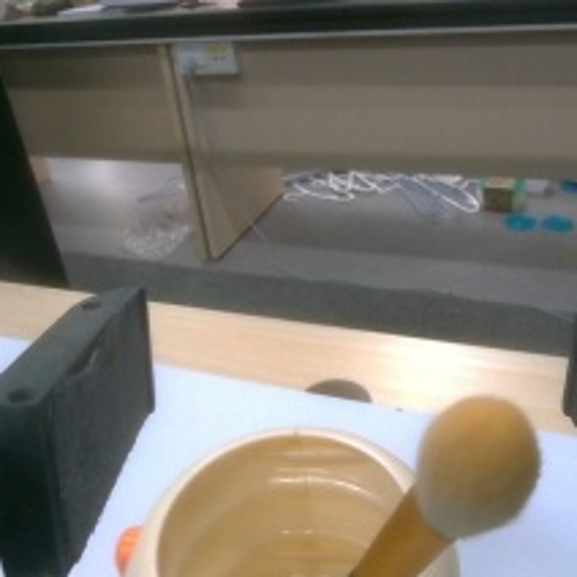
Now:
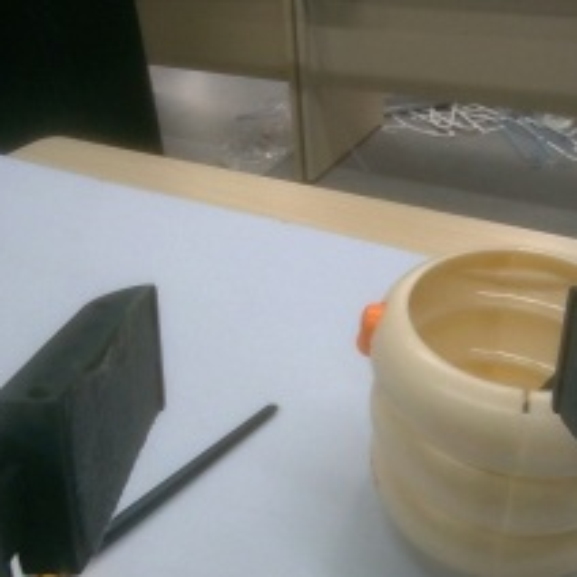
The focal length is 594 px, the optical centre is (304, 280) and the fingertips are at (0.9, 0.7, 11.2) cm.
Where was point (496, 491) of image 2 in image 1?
out of view
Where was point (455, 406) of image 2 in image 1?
out of view
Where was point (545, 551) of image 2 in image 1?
out of view
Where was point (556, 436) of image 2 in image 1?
out of view
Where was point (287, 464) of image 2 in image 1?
out of view
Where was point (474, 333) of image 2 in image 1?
[287, 511]
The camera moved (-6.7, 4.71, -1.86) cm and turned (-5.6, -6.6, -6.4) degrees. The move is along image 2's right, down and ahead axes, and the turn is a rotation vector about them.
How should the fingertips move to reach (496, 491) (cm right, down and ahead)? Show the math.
In image 1: out of view, so can't triangulate
Depth by eye ≈ 19.6 cm
Right of the camera = (x - centre x) × depth / focal length = (496 - 304) × 19.6 / 594 = 6.3 cm
Down from the camera = (y - centre y) × depth / focal length = (491 - 280) × 19.6 / 594 = 7.0 cm
Offset = (right, down, depth) - fingertips = (6.3, 7.0, 19.6) - (0.9, 0.7, 11.2) = (5.4, 6.3, 8.4) cm
Is that point where the fingertips would close? no
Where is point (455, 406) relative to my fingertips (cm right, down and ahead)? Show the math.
In image 1: out of view, so can't triangulate
Depth by eye ≈ 18.5 cm
Right of the camera = (x - centre x) × depth / focal length = (455 - 304) × 18.5 / 594 = 4.7 cm
Down from the camera = (y - centre y) × depth / focal length = (406 - 280) × 18.5 / 594 = 3.9 cm
Offset = (right, down, depth) - fingertips = (4.7, 3.9, 18.5) - (0.9, 0.7, 11.2) = (3.8, 3.2, 7.3) cm
Is that point where the fingertips would close? no
